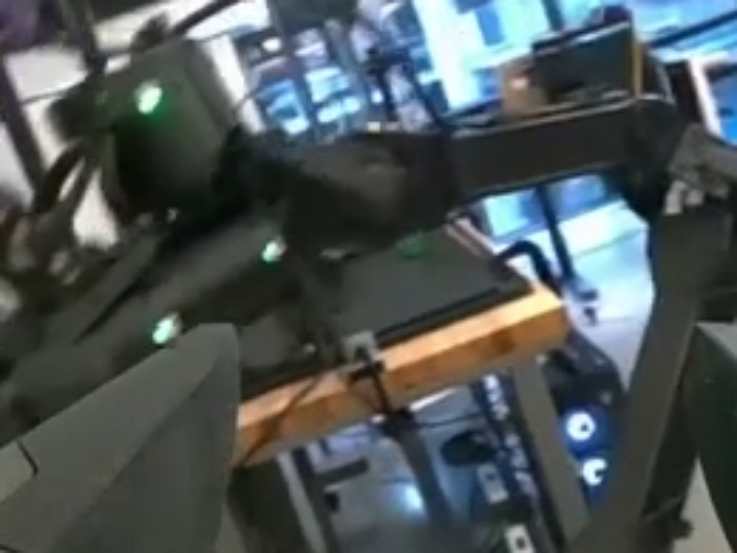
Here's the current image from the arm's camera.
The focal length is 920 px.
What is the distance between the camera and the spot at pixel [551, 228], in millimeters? 4278 mm, roughly.
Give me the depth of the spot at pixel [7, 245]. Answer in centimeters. It's roughly 36.9 cm from the lens.
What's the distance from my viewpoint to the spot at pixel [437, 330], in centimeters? Its depth is about 165.9 cm.
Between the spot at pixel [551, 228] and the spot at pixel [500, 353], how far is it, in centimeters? approx 280.8 cm
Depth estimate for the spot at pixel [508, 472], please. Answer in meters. Approximately 2.283 m.
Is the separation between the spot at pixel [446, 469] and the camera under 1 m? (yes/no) no
